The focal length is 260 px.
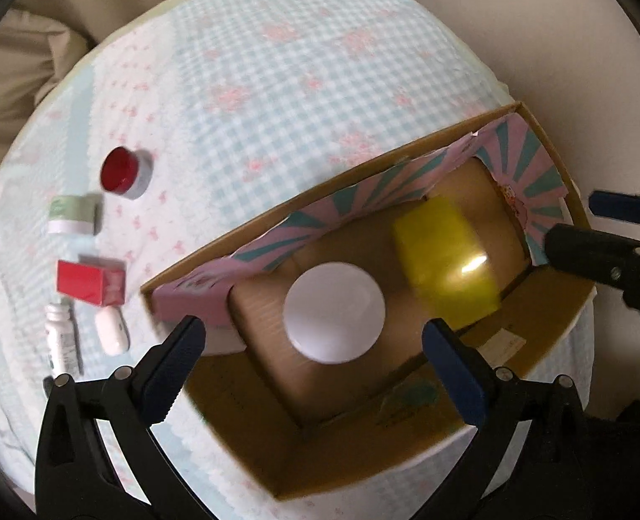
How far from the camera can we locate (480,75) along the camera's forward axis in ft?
0.728

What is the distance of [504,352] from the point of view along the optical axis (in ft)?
0.472

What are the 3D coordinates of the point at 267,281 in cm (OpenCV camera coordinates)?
(-4.5, 1.8, 21.7)

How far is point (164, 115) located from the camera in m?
0.239

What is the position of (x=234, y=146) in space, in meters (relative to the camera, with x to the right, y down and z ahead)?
(-0.087, -0.114, 0.235)

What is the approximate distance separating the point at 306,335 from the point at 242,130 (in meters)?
0.210

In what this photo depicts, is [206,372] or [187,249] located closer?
[206,372]

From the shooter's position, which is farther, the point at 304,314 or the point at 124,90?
the point at 124,90

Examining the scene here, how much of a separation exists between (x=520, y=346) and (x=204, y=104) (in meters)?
0.382

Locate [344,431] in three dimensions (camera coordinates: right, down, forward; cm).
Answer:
(2.0, 13.9, 17.5)

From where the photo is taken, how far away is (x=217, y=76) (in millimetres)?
240

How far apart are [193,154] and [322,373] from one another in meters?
0.252

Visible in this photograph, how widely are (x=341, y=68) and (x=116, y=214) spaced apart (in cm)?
31.7

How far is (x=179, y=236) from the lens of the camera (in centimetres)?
23.0

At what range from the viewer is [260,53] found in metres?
0.241

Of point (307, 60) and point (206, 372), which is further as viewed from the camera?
point (307, 60)

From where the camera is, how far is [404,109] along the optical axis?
23.6 cm

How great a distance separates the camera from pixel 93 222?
0.758ft

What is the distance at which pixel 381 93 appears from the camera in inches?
9.33

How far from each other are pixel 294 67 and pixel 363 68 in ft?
0.266

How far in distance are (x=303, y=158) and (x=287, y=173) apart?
0.072 ft
